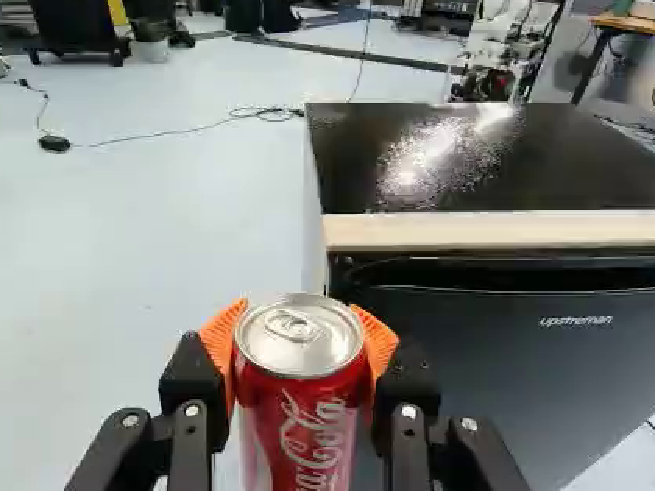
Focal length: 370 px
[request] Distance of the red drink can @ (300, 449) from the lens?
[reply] 15.8 cm
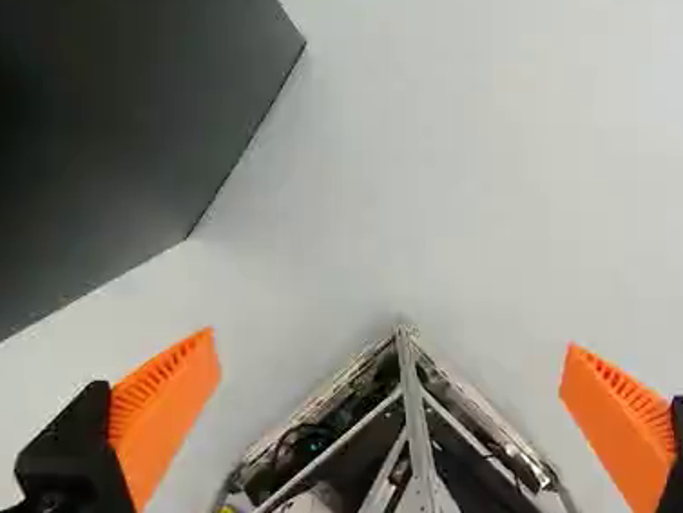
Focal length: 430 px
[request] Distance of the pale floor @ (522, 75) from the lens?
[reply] 81.6 cm
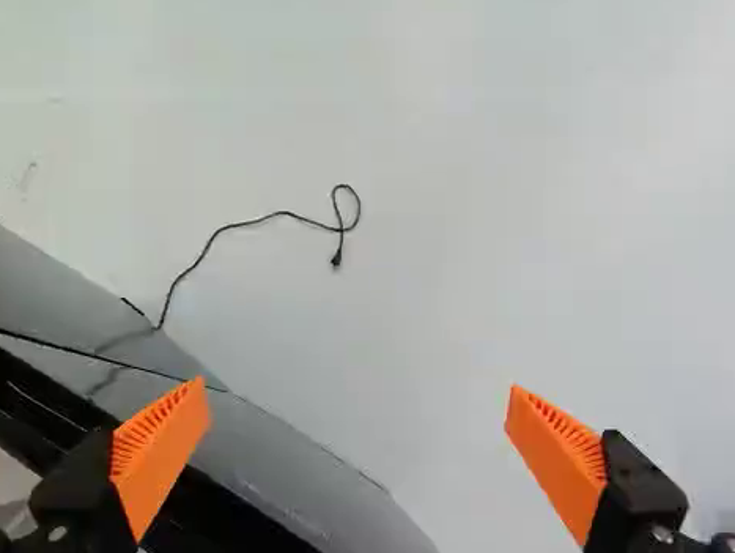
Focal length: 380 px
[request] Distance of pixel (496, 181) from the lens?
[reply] 130.4 cm
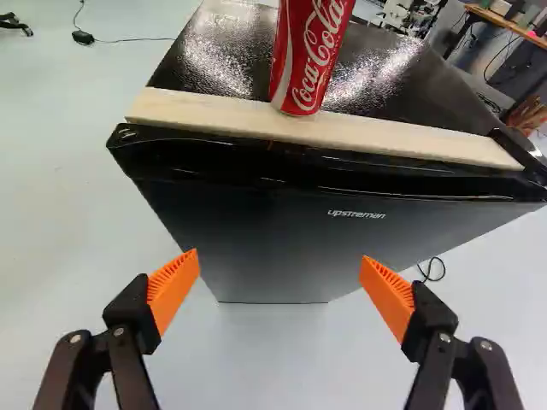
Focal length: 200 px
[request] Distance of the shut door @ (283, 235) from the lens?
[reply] 29.1 cm
